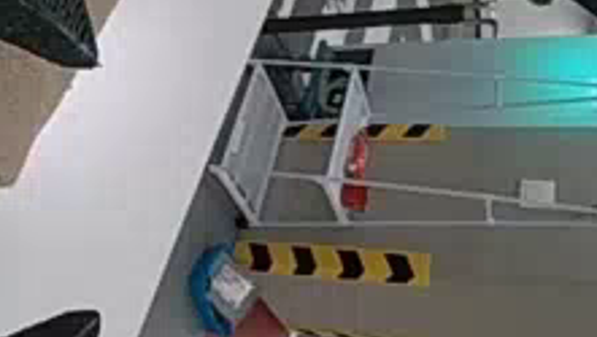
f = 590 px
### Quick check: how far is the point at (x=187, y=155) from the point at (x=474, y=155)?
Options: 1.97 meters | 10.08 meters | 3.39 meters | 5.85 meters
1.97 meters

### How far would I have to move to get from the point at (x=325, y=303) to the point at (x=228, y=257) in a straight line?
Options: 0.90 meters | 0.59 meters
0.59 meters

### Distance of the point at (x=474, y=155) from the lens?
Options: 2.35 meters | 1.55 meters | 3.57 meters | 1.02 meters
2.35 meters

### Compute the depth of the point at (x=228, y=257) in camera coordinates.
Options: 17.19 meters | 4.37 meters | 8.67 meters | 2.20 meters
2.20 meters

